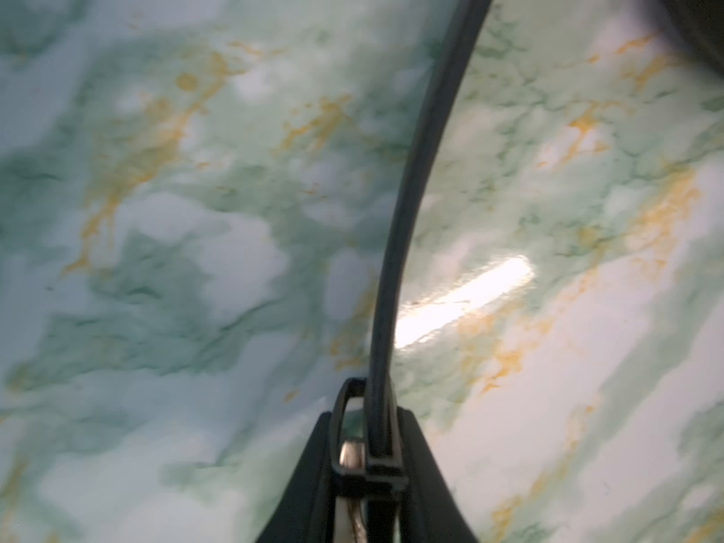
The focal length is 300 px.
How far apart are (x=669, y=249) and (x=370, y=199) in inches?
4.81

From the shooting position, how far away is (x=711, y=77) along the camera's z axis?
0.11 meters

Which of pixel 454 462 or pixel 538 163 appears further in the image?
pixel 454 462

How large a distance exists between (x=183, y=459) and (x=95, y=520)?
36mm

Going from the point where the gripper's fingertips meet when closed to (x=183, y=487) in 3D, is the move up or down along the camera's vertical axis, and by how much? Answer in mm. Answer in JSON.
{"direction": "down", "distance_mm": 25}

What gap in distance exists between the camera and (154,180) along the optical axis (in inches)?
3.38

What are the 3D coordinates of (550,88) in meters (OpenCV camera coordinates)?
(0.062, -0.057, 0.099)

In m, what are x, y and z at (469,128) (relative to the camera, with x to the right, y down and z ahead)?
(0.035, -0.044, 0.097)

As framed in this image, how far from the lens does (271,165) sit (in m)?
0.09

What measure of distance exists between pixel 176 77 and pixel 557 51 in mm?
117

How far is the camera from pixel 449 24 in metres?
0.09

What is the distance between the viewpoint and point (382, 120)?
92 mm

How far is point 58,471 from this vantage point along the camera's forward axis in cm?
10.1

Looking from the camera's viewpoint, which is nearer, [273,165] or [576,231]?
[273,165]

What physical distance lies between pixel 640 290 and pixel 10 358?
0.22 m

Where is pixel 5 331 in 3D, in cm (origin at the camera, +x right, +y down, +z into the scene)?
(-10.5, 1.6, 8.9)

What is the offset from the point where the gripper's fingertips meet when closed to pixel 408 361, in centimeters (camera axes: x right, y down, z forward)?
(1.9, -1.6, 1.6)

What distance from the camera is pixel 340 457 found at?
79 millimetres

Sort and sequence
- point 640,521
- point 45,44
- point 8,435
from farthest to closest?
point 640,521 > point 8,435 > point 45,44

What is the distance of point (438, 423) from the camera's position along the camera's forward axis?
122 millimetres

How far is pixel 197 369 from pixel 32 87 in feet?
0.28

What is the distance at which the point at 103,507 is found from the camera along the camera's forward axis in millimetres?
107

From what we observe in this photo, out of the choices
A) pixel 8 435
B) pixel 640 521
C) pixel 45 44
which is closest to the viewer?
pixel 45 44

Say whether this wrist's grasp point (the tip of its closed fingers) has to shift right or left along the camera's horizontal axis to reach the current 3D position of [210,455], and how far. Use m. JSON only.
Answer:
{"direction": "left", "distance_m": 0.052}

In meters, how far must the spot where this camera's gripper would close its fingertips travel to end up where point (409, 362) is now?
0.03

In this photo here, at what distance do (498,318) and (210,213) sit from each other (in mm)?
105

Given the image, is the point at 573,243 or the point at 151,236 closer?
the point at 151,236
